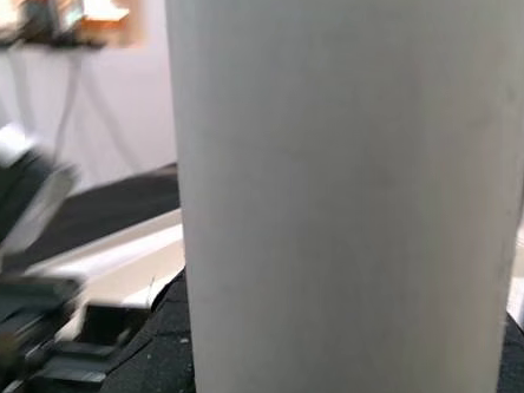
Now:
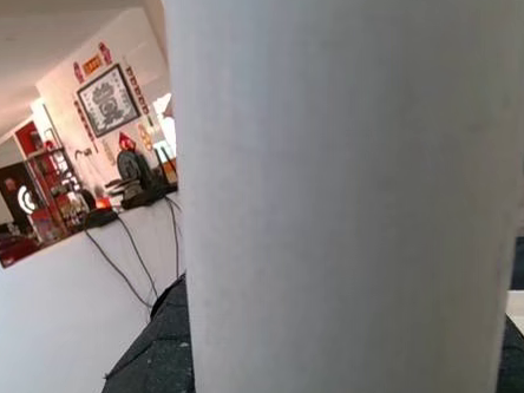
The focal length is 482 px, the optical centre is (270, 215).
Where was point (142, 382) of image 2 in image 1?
on the gripper
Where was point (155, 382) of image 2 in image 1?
on the gripper
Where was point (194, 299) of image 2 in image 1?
on the gripper
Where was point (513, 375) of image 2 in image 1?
on the gripper
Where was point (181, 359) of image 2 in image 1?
on the gripper
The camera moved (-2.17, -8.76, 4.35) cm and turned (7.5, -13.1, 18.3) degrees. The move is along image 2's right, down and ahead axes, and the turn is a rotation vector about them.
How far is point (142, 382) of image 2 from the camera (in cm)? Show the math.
Match in image 1: it moves with the camera, so can't triangulate
Estimated depth ~ 6.5 cm
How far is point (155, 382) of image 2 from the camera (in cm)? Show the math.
Match in image 1: it moves with the camera, so can't triangulate
Estimated depth ~ 6.5 cm
